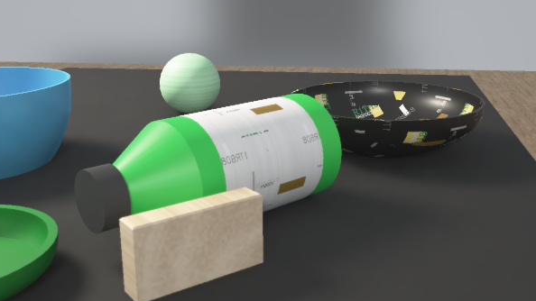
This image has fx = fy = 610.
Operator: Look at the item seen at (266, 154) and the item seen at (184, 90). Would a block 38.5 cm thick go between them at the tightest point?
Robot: No.
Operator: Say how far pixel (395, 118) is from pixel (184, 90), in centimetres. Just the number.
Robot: 18.6
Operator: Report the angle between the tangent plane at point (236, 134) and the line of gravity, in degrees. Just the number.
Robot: 48
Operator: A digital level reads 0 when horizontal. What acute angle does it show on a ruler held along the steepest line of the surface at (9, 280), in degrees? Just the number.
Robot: 85
